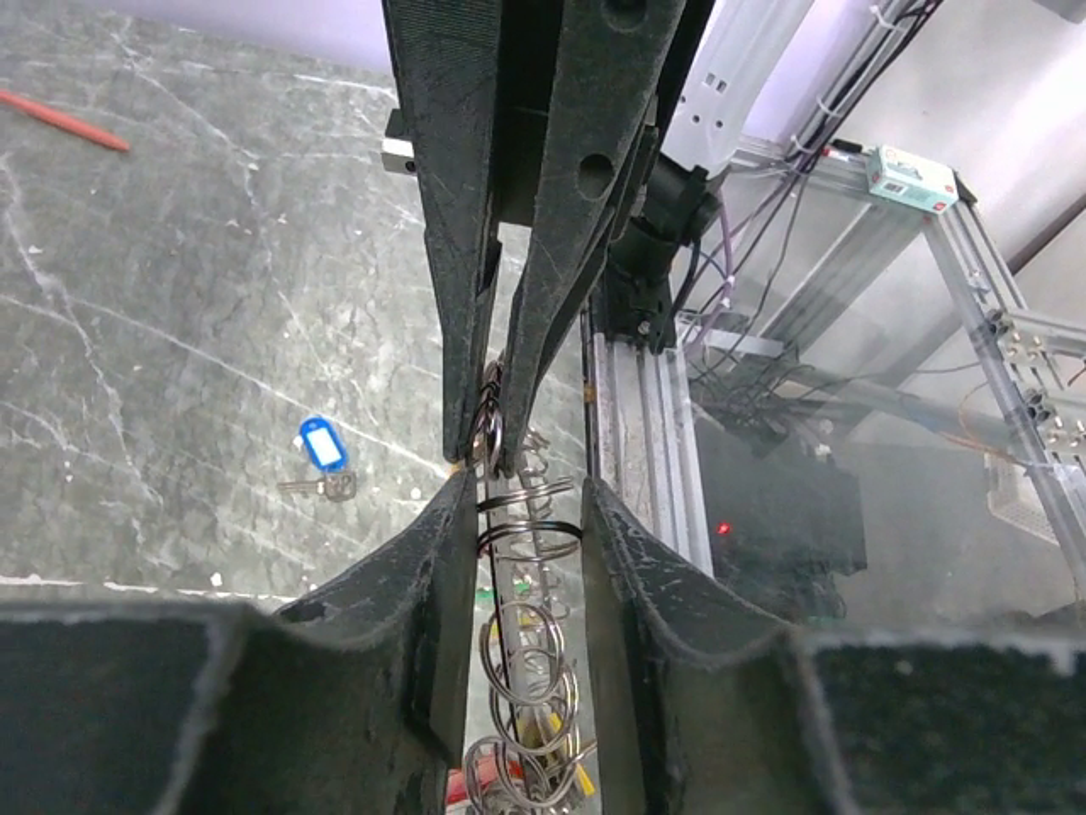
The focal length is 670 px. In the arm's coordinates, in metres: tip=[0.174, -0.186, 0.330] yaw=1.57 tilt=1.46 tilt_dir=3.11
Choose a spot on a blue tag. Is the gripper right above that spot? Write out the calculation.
Blue tag: pixel (326, 450)
Where the gripper would land: (529, 528)
Offset right in the image ≈ -0.090 m
Offset up in the image ≈ 0.176 m
Image right, in the arm's axes = (cos(yaw), sin(yaw)) = (cos(1.57), sin(1.57)) = (0.001, 1.000)
Image up, in the arm's axes = (-sin(yaw), cos(yaw)) = (-1.000, 0.001)
Move = offset right · image right + offset up · image up = -0.090 · (0.001, 1.000) + 0.176 · (-1.000, 0.001) = (-0.176, -0.090) m
Goal = tip + move = (0.174, -0.186) + (-0.176, -0.090) = (-0.002, -0.276) m
Length of the move = √((-0.176)² + (-0.090)²) = 0.198 m
Lined up (within 0.02 m)? 0.198 ≥ 0.02, so no
